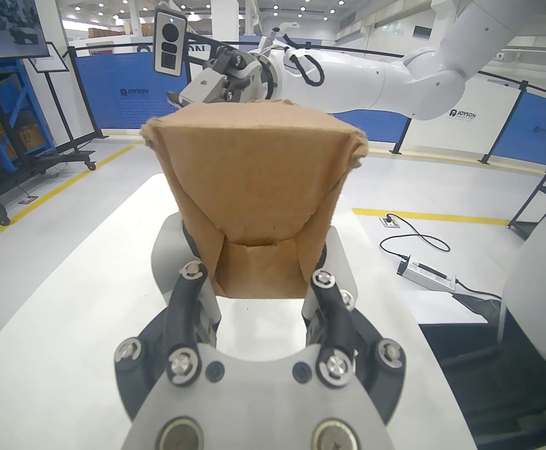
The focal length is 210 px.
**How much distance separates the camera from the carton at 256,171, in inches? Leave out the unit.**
2.7

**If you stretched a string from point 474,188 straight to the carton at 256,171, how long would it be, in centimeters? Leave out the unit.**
318.2

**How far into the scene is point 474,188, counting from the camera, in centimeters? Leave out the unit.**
212.2

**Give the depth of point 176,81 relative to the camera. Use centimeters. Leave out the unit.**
251.7

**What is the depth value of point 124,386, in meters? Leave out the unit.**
0.062

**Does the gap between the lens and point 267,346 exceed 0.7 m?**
nope

